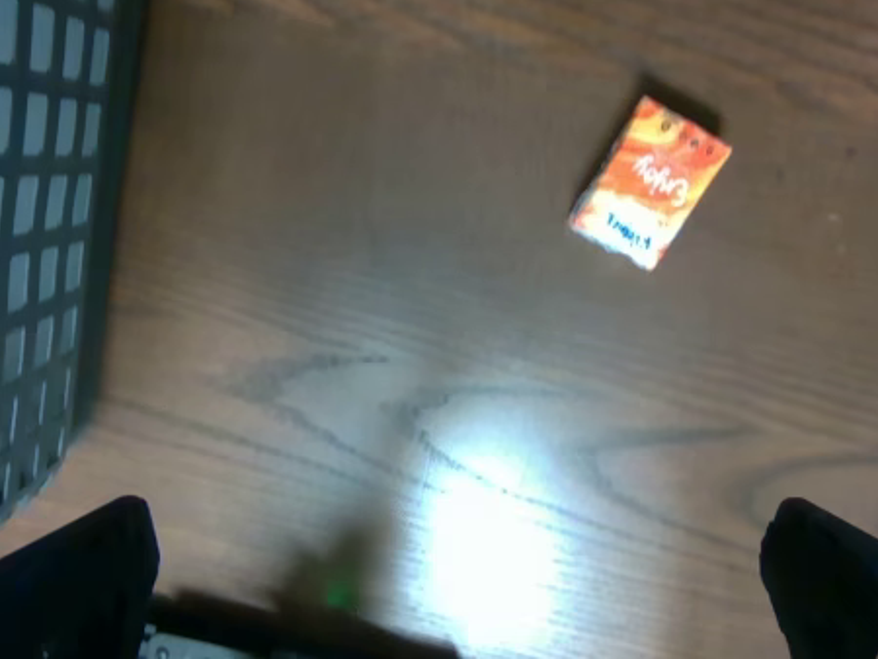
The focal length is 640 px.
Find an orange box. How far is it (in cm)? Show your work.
Position in the image: (637, 203)
Opposite edges: (610, 248), (688, 122)
Span in pixels = √((688 - 610)² + (248 - 122)²) = 148 px
Actual span ≈ 7.2 cm
Distance = focal length · actual span / span in pixels = 640 · 7.2 / 148 = 31.1 cm
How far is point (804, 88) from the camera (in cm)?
33.5
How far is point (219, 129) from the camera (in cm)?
36.8
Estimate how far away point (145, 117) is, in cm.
37.0
